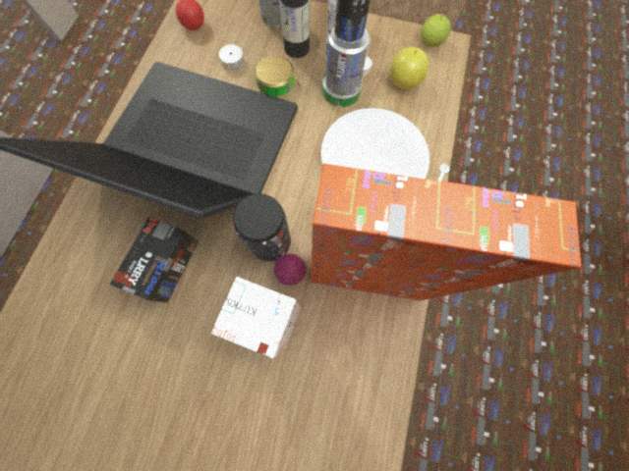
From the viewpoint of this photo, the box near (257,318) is 33.5 centimeters away.
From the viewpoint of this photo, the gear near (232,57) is 66.4 centimeters away.
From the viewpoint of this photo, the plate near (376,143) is 63.0 centimeters away.
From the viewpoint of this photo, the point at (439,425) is 114.2 centimeters away.
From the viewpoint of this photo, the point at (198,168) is 59.8 centimeters away.
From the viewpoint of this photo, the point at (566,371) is 120.3 centimeters away.
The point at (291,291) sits 54.4 centimeters from the camera.
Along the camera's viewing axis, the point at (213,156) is 60.5 centimeters out.
